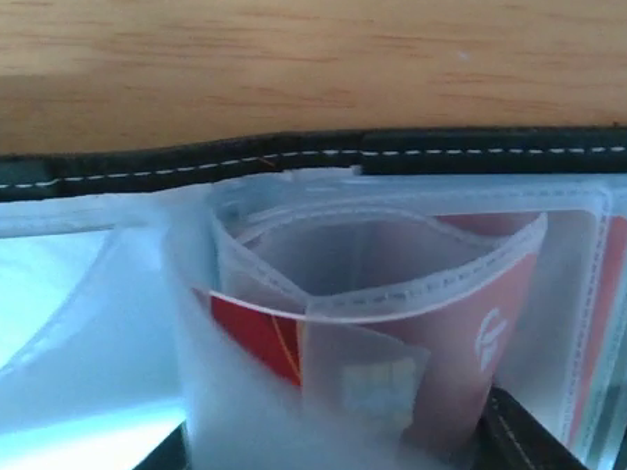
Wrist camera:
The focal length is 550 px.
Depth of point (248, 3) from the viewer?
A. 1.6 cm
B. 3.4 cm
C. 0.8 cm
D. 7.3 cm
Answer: D. 7.3 cm
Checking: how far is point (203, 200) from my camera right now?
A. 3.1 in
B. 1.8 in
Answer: A. 3.1 in
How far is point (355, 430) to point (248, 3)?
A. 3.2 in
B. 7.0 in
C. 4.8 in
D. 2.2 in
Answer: D. 2.2 in
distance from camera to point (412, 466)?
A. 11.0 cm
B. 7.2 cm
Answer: B. 7.2 cm
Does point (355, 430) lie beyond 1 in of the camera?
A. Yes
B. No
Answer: A. Yes
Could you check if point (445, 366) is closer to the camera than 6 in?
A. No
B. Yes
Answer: B. Yes
